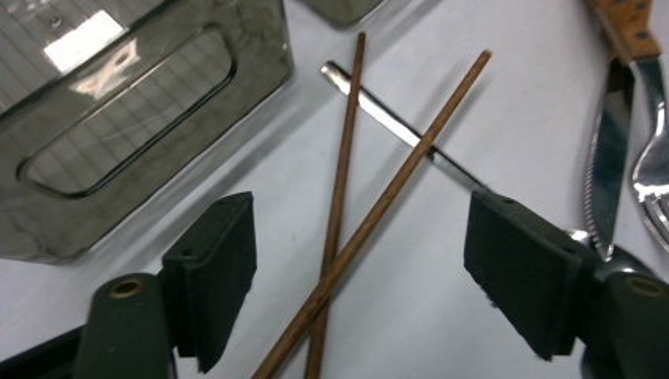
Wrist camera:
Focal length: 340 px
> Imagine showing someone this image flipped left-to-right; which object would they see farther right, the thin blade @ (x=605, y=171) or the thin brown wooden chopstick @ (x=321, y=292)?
the thin brown wooden chopstick
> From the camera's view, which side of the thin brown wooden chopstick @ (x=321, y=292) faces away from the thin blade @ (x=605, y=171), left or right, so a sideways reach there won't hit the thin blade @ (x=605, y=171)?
left
